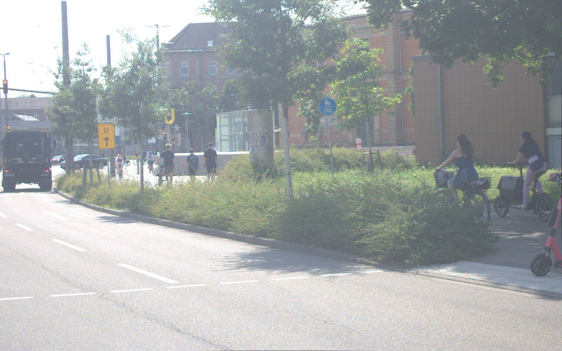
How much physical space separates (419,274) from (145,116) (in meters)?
17.4

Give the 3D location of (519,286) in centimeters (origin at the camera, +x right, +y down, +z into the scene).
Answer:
(281, 133, 1171)

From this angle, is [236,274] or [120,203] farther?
[120,203]

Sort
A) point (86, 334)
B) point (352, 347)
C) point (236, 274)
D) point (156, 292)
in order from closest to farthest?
point (352, 347) < point (86, 334) < point (156, 292) < point (236, 274)

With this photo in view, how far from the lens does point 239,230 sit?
63.9 ft

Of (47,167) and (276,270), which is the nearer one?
(276,270)

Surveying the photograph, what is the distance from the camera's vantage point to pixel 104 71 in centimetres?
3536

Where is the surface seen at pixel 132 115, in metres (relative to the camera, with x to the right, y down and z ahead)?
(-4.32, -1.63, 29.47)

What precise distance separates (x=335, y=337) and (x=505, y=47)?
1636cm

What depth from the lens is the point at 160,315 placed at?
33.1 ft

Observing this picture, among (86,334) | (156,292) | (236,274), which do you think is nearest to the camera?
(86,334)

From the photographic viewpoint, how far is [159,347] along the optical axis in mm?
8453

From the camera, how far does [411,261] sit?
44.8 feet

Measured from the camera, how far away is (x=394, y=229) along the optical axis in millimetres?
14010

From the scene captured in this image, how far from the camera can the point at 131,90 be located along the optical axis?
28.1m

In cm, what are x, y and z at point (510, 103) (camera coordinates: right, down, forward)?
(884, -259, 3834)

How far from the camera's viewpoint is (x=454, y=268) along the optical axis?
13.4 m

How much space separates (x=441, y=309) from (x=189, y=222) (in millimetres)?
12962

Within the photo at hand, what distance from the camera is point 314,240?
53.1 ft

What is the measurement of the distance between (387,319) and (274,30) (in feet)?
29.2

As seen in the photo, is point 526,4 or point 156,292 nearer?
point 156,292

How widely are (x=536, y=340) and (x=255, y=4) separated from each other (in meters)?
10.6

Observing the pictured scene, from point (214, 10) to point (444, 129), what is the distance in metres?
24.6
